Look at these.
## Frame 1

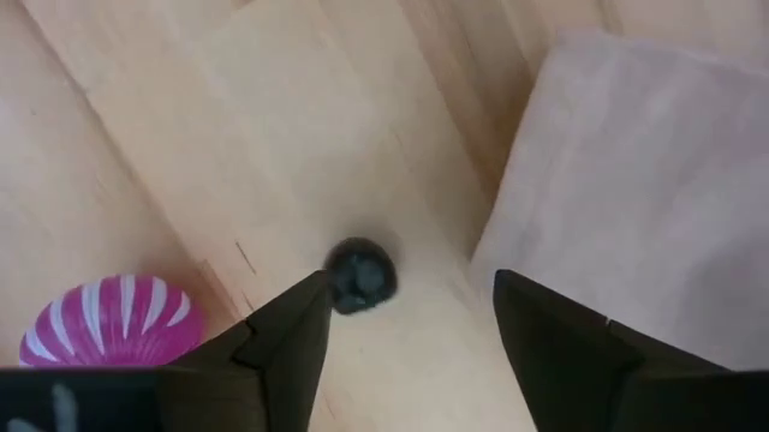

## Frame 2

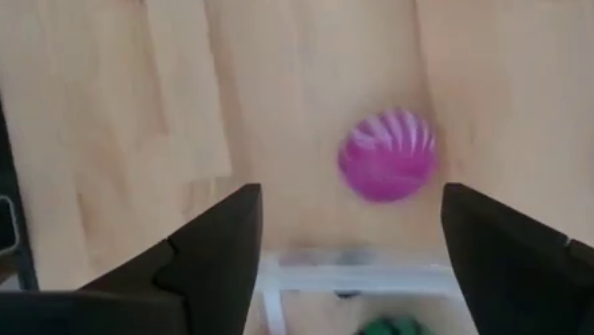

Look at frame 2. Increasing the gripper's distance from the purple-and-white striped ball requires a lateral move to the left.
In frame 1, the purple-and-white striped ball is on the left.
